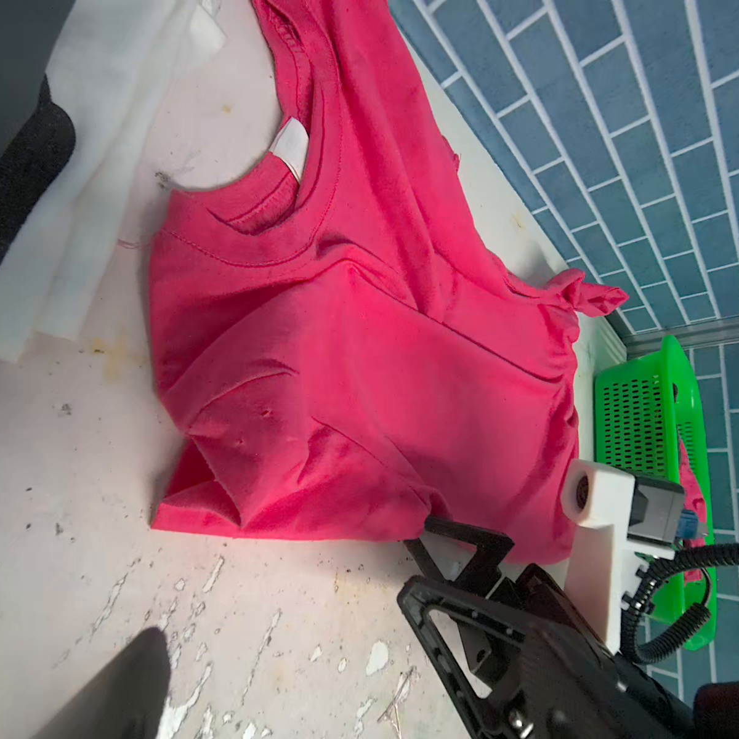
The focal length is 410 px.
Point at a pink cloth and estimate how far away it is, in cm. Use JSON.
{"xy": [364, 367], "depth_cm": 28.0}
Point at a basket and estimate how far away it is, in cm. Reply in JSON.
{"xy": [648, 391], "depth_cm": 55.7}
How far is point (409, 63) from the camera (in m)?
0.296
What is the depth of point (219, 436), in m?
0.185
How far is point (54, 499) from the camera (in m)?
0.162
